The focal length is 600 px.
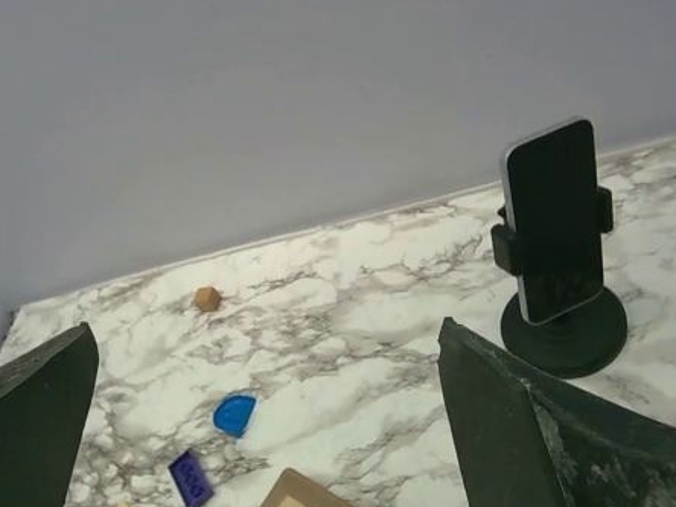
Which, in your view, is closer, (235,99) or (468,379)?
(468,379)

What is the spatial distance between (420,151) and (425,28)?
16.0cm

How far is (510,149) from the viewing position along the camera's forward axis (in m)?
0.401

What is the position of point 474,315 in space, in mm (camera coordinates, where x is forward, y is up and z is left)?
(645, -66, -143)

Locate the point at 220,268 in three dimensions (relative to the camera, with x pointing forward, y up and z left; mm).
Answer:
(862, -22, 172)

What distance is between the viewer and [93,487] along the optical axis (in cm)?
69.4

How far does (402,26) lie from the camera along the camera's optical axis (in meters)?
0.619

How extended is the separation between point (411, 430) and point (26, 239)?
0.672 m

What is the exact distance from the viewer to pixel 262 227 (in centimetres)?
85.5

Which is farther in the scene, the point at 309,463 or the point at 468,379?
the point at 309,463

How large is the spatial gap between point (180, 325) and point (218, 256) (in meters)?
0.122

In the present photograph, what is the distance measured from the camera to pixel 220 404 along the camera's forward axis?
27.61 inches

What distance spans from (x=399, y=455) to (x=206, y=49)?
1.539ft

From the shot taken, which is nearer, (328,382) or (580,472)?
(580,472)

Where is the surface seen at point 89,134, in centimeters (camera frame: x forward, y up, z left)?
(74.0, 15.2, 31.8)

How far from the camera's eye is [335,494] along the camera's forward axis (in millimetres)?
576

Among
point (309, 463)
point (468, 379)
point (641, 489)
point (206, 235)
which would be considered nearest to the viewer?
point (641, 489)

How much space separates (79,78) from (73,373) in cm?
64.3

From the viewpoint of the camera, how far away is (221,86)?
2.232 feet

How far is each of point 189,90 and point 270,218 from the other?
0.731 feet

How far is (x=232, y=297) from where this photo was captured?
0.812 metres

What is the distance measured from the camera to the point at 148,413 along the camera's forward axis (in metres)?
0.736

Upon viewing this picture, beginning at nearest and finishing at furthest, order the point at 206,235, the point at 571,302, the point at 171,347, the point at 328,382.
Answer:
the point at 571,302 → the point at 328,382 → the point at 171,347 → the point at 206,235
